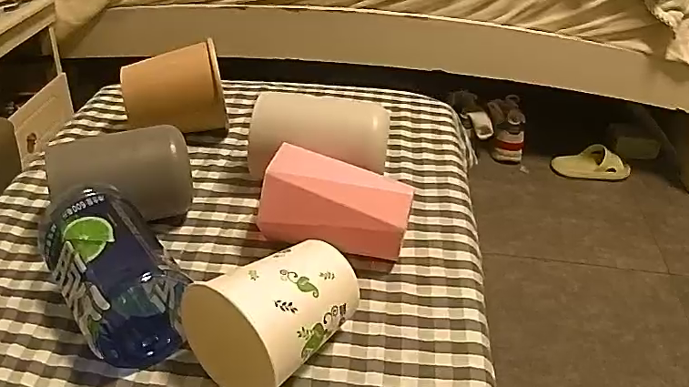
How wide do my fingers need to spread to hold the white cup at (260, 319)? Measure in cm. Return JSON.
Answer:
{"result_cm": 6}
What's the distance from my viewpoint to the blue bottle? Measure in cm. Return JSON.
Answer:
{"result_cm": 28}
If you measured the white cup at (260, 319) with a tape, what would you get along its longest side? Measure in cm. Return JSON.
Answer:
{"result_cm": 10}
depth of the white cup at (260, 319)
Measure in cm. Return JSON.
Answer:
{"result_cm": 26}
